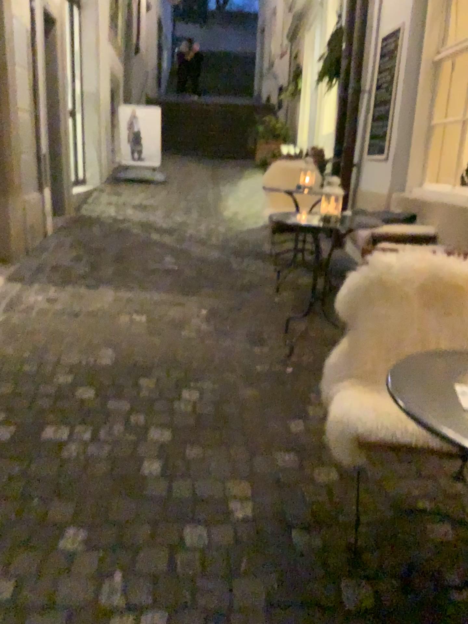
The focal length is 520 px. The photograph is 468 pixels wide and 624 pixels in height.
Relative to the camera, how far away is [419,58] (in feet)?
12.4

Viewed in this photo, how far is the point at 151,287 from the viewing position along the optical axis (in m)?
3.70

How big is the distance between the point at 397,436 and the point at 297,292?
242cm

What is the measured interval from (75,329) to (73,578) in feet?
5.47

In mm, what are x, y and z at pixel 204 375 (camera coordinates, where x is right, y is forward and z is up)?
(-142, 2625, -354)

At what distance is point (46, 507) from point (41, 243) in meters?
3.12

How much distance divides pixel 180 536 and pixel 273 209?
3452 mm

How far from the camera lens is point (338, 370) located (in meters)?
1.77

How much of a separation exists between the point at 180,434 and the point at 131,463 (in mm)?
265

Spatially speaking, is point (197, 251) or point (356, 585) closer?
point (356, 585)

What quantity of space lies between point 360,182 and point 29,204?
9.66 feet

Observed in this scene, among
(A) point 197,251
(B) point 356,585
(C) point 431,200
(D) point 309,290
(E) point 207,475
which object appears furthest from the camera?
(A) point 197,251

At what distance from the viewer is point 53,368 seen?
2.53 metres

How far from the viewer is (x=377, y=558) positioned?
1601 mm

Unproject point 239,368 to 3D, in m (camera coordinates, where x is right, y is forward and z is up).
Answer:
(0.03, 2.72, -0.33)

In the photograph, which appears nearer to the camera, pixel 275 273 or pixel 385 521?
pixel 385 521

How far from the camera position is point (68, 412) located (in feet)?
7.25

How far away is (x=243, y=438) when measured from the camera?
84.7 inches

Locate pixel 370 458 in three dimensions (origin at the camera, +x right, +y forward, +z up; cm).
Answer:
(50, 188, -55)

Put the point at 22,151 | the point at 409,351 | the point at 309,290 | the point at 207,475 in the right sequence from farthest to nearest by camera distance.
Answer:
the point at 22,151 > the point at 309,290 > the point at 207,475 > the point at 409,351

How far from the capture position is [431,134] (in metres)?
3.99

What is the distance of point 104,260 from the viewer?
4.19 meters
